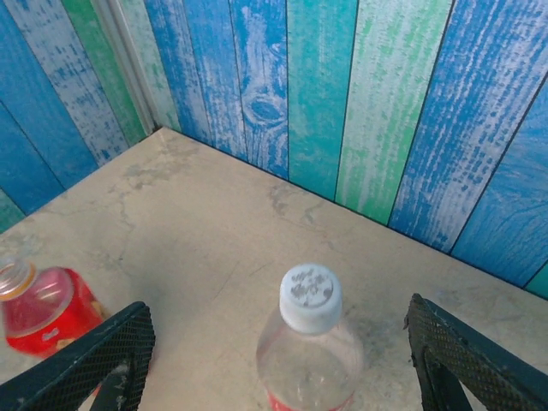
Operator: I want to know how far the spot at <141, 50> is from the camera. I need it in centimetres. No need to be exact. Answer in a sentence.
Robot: From the viewpoint of this photo, the spot at <141, 50> is 64 centimetres away.
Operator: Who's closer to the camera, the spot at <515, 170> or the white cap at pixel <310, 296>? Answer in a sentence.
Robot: Between the spot at <515, 170> and the white cap at pixel <310, 296>, the one more in the foreground is the white cap at pixel <310, 296>.
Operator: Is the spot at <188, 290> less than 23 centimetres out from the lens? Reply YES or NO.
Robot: NO
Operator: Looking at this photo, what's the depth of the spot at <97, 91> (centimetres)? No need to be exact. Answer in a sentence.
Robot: The distance from the camera to the spot at <97, 91> is 65 centimetres.
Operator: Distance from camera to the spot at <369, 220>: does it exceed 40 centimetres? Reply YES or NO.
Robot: YES
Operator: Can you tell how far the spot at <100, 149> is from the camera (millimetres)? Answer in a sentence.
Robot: The spot at <100, 149> has a depth from the camera of 706 millimetres.
